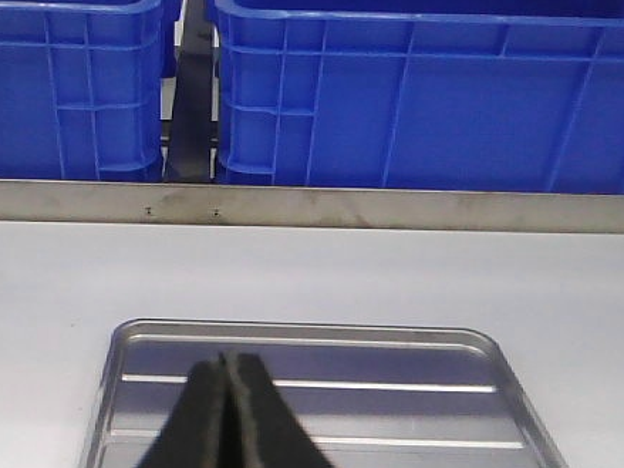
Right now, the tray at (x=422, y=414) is 0.300 m from the gripper tips.
